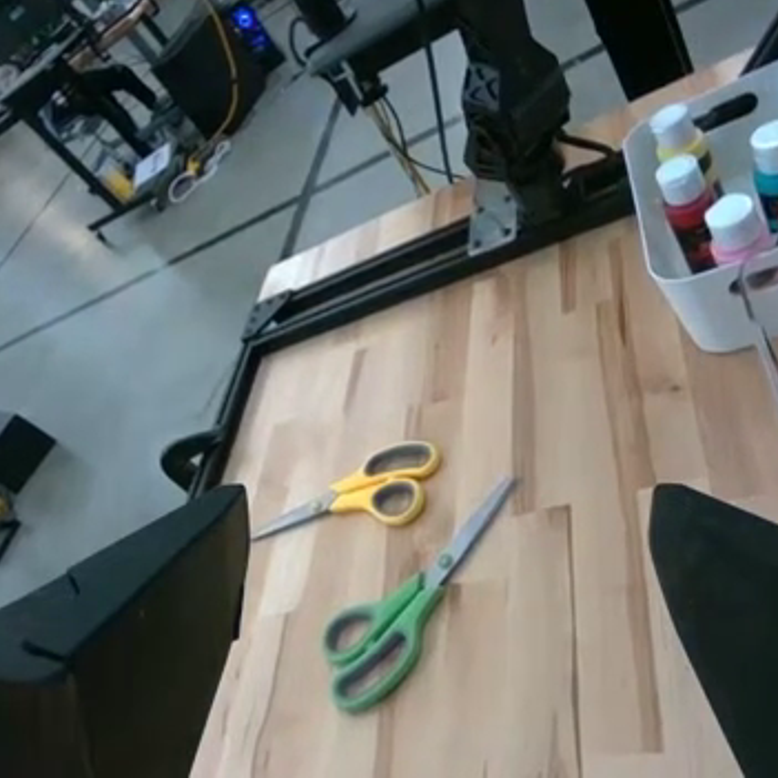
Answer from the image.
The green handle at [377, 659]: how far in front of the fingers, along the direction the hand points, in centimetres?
29.0

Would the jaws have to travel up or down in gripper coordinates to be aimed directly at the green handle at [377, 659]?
down

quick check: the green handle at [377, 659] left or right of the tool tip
left

